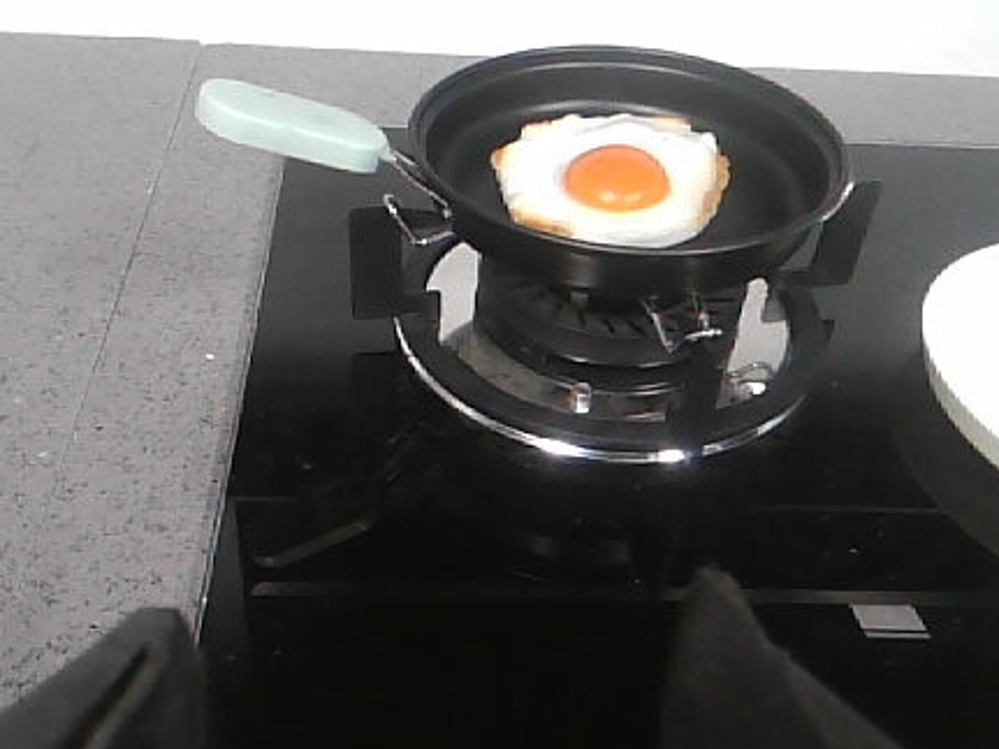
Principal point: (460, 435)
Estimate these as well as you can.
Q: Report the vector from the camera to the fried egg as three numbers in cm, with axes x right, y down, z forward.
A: (6.2, -9.6, 42.8)
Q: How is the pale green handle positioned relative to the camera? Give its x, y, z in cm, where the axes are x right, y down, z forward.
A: (-6.6, -10.5, 37.5)
